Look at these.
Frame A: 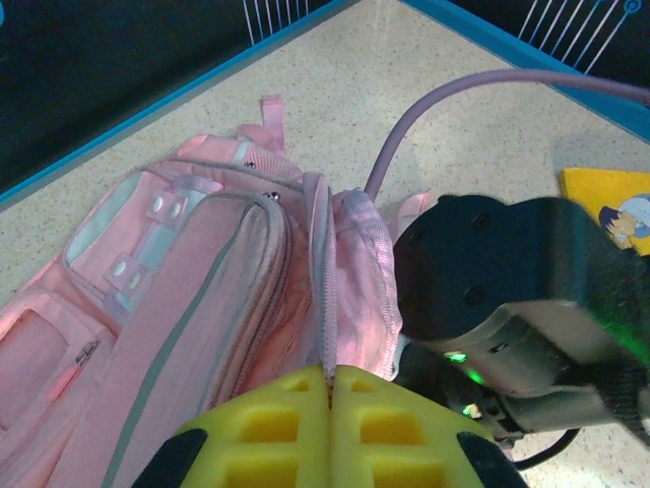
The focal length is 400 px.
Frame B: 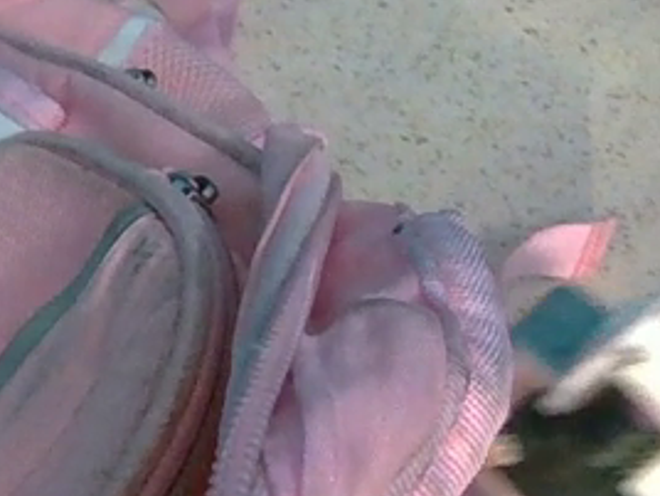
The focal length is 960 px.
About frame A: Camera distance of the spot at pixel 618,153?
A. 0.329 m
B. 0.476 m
B
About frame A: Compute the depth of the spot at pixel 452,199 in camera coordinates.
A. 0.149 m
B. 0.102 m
A
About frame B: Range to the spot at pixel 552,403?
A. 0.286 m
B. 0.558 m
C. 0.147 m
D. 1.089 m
C
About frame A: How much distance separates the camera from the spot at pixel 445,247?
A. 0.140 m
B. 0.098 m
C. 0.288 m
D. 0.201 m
A
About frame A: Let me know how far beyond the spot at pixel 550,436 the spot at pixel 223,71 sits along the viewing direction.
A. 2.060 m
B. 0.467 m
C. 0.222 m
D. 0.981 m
C
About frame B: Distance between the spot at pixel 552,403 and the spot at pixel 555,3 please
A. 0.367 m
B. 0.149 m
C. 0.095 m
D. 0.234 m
A
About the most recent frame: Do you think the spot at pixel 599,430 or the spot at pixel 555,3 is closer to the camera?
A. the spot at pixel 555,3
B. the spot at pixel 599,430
B
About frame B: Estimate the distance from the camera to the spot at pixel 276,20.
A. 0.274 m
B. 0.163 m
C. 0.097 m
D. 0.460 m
D
